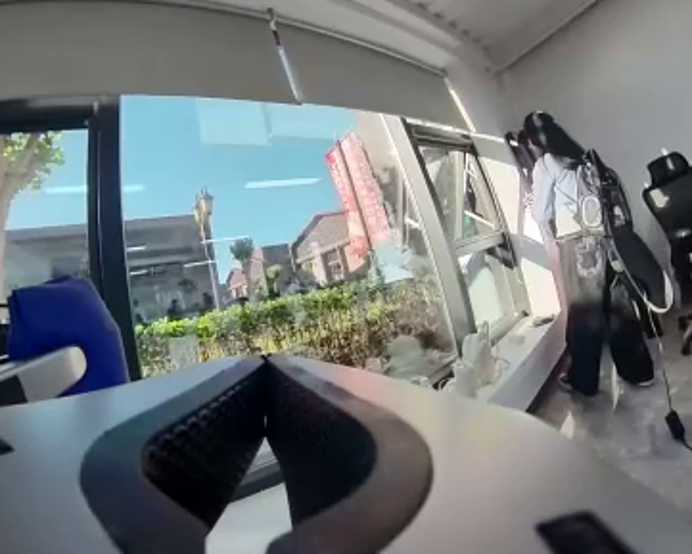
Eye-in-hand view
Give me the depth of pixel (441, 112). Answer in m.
2.089 meters
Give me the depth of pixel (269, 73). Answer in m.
1.126 meters
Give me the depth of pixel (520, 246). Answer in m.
2.314 meters
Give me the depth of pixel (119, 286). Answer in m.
0.711 meters
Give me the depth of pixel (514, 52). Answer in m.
2.471 meters
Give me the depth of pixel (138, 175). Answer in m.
0.839 meters
